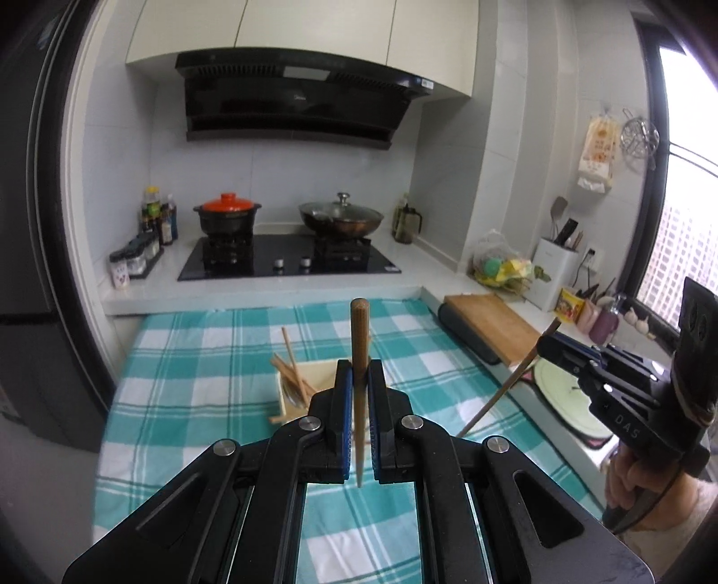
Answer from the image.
Q1. I need to know: is the red-lidded pot at <227, 216> nearer the camera than the cream utensil holder at <310, 375> is? Return a boolean.
A1. false

Q2. I need to know: is the teal plaid tablecloth at <202, 360> nearer the camera than the lidded wok at <341, 218> is? Return a boolean.
A2. true

Q3. I need to know: is the spot at <403, 174> nearer the camera than the spot at <281, 298> is? Return a boolean.
A3. false

Q4. I need to know: is the spot at <203, 176> nearer the camera than the spot at <561, 297> is? Return a boolean.
A4. false

Q5. I need to know: is the spot at <199, 163> nearer the camera than the spot at <568, 292> is? Return a boolean.
A5. false

Q6. Tell me the distance from the viewpoint to the spot at <367, 245>. Give it in cm. Digits only.
A6. 104.0

